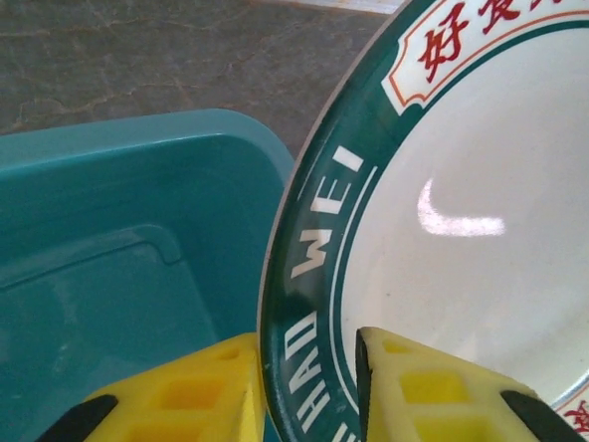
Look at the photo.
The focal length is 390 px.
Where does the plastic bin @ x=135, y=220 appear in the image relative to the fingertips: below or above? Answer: The plastic bin @ x=135, y=220 appears above the fingertips in the image.
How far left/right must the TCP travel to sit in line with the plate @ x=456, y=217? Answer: Should be 4.0 cm to the right.
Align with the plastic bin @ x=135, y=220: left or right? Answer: Left, I think.
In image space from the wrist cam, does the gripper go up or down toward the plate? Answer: Shift up, then it points at the plate.
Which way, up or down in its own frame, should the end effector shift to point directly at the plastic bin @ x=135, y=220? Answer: It's down.
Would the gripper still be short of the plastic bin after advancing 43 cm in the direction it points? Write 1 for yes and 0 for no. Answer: 0
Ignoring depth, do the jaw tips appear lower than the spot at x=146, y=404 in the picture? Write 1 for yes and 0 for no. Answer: 0.
